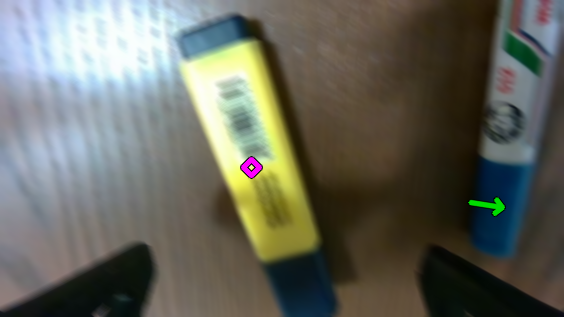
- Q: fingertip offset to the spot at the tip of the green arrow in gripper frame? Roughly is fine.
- 8 cm to the right, 1 cm up, 1 cm forward
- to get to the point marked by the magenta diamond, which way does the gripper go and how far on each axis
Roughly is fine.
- 1 cm to the left, 3 cm up, 1 cm forward
